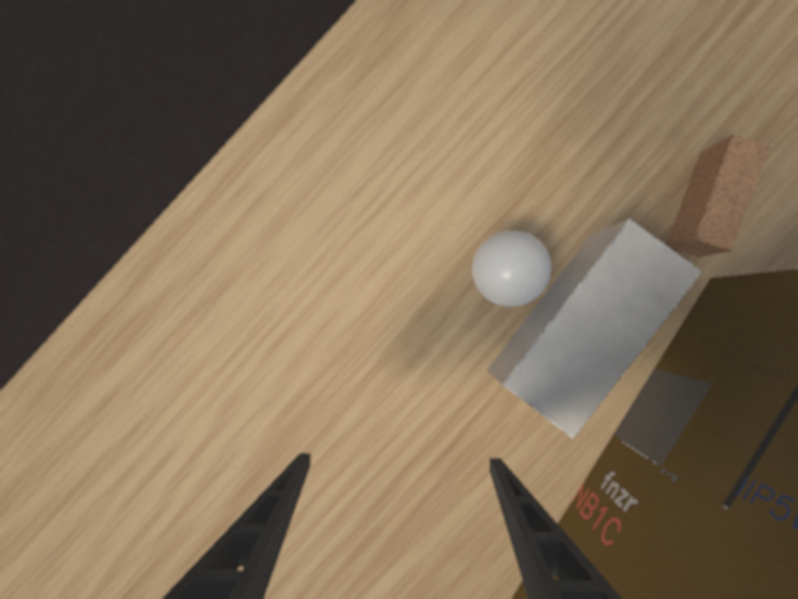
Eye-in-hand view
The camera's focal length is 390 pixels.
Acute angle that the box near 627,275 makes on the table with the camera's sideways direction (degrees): 53
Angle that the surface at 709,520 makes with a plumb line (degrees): 0
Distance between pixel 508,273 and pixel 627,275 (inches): 2.1
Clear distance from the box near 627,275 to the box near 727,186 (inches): 0.8
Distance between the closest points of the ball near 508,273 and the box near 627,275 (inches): 0.3
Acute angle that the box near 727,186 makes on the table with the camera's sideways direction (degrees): 69
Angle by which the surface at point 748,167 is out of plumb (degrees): 90
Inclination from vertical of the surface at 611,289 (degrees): 90
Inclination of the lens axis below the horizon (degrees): 87
